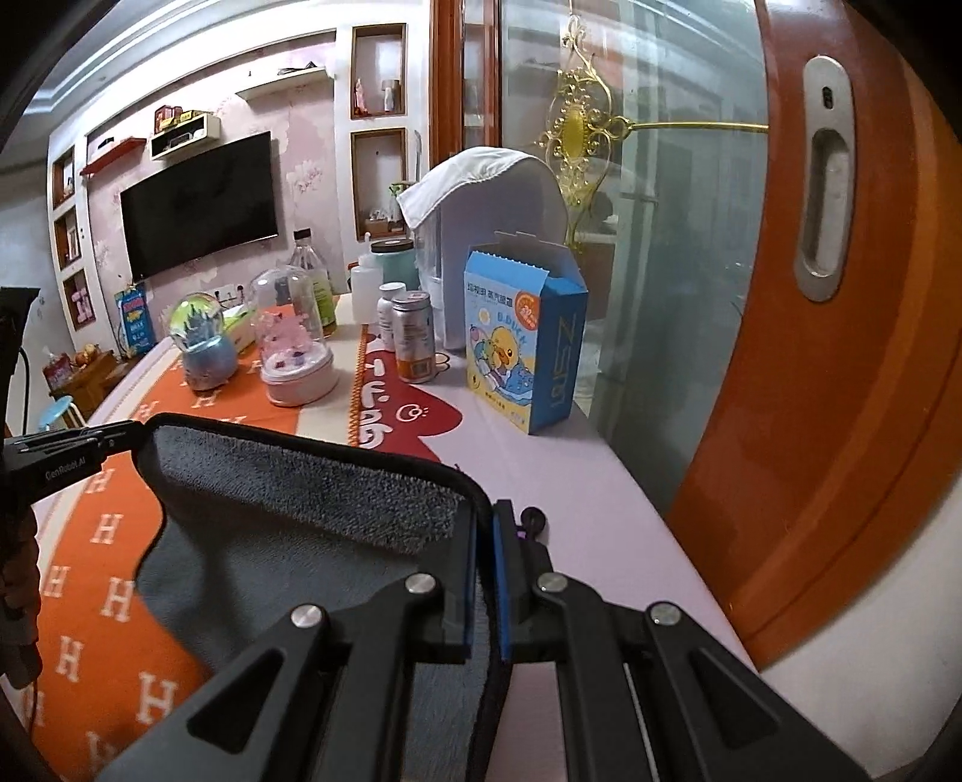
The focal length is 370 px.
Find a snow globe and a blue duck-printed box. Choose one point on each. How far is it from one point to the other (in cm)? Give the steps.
Snow globe: at (208, 357), depth ≈ 45.5 cm
Blue duck-printed box: at (526, 294), depth ≈ 32.3 cm
Gap in the image plane ≈ 47.0 cm
Depth gap = 45.5 − 32.3 = 13.2 cm
Straight-line distance = √(gap in the image plane² + depth gap²) = √(47.0² + 13.2²) = 48.8 cm
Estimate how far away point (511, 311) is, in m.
0.348
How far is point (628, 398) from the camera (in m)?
0.597
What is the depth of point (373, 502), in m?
0.144
